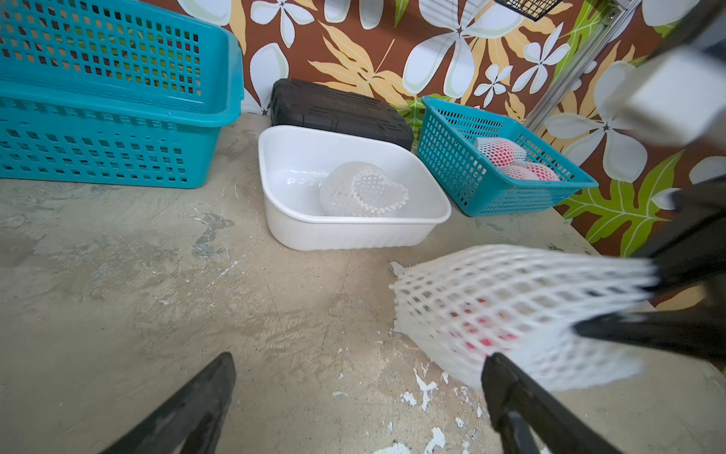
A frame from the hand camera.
Question: Report fingertip-to-black case seen at [306, 104] range.
Answer: 14.8 inches

Question: From the wrist camera view, is the white rectangular plastic tub seen at [301, 153] on the gripper's left side? Reply YES or NO.
Answer: YES

Question: Distance from the jaw tips to the white rectangular plastic tub seen at [301, 153] along the approach axis?
Answer: 11.9 inches

